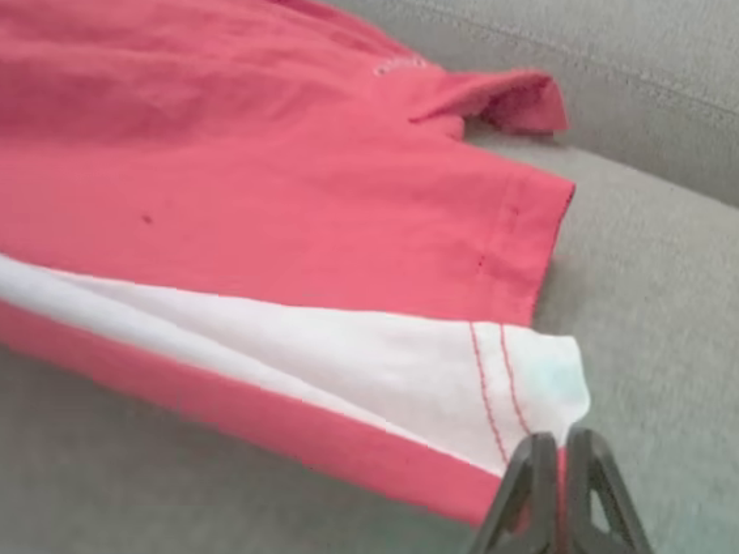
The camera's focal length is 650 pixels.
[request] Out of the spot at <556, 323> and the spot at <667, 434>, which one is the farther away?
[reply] the spot at <556, 323>
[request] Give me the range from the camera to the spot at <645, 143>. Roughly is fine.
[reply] 39 centimetres
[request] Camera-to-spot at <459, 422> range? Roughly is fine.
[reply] 12 centimetres
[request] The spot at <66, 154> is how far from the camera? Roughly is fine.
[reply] 21 centimetres
